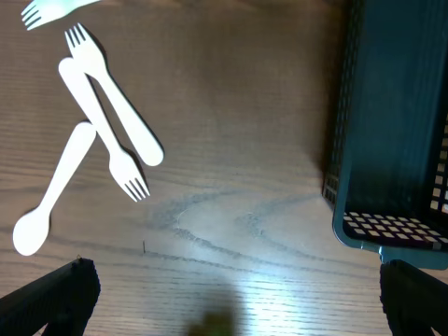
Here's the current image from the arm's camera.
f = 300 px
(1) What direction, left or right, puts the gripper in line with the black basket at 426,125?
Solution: right
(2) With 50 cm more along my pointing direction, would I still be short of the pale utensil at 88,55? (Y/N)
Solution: N.
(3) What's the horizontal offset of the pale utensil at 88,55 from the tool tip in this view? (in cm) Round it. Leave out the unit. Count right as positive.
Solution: -15
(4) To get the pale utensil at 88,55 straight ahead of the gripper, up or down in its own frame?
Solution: up
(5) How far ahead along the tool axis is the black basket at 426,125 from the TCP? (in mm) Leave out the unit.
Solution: 223
